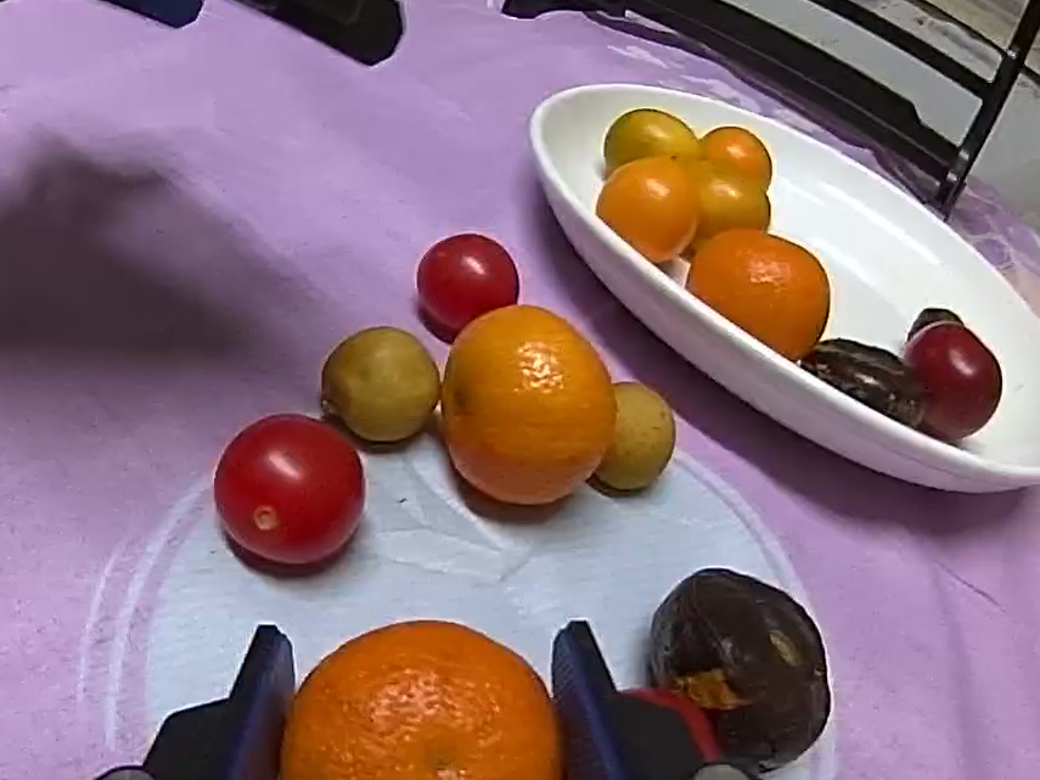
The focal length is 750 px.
Looking at the frame, which way is the red tomato at column 286, row 476 from the white oval plate at column 894, row 262, up or down?
down
Which horizontal direction does the white oval plate at column 894, row 262 take toward the red tomato at column 286, row 476 in this image, right or left?
left
To bring the white oval plate at column 894, row 262 to the yellow-brown round fruit at column 380, row 377, is the motion to the right or to the left in the image?
left
When the yellow-brown round fruit at column 380, row 377 is the comparison point, does the white oval plate at column 894, row 262 sit closer to the camera or farther from it?
farther
